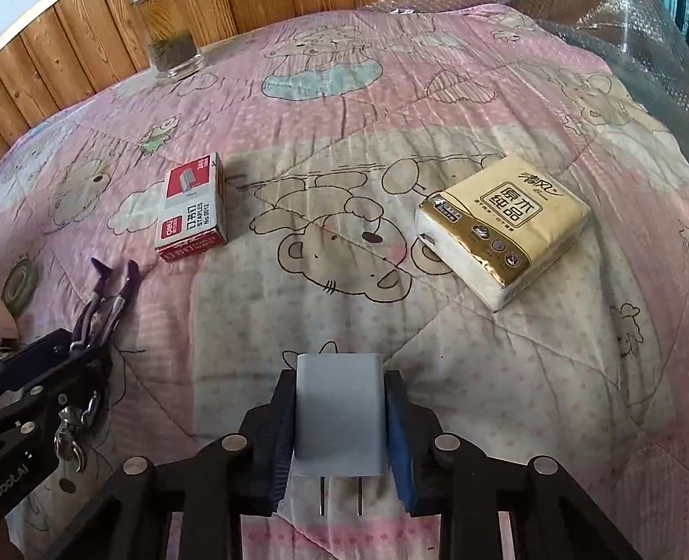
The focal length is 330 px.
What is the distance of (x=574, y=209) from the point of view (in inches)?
5.00

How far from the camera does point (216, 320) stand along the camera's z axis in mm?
143

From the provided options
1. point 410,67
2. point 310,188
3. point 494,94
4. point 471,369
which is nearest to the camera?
point 471,369

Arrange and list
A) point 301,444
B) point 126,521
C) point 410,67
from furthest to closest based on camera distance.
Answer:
point 410,67, point 301,444, point 126,521

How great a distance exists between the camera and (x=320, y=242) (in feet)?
0.524

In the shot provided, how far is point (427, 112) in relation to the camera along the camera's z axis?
0.213 m

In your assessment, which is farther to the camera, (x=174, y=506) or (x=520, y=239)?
(x=520, y=239)

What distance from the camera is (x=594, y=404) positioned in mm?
105

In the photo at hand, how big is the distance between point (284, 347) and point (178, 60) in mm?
386

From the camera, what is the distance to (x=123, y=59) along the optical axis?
1.179 feet

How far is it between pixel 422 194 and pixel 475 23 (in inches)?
15.40

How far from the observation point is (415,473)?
0.069 metres

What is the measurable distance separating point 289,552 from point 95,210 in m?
0.259

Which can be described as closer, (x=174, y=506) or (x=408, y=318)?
(x=174, y=506)

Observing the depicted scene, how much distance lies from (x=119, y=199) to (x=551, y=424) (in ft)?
0.968

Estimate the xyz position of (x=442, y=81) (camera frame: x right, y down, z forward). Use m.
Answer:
(0.083, -0.170, 0.239)

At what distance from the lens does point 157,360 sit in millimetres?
135

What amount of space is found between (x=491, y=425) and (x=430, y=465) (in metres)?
0.052

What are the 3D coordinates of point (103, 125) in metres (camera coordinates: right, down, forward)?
(-0.290, -0.192, 0.293)

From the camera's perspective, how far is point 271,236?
165mm

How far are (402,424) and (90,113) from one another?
535mm

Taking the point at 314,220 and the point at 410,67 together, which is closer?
the point at 314,220

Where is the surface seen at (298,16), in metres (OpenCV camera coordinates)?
(-0.067, -0.400, 0.383)
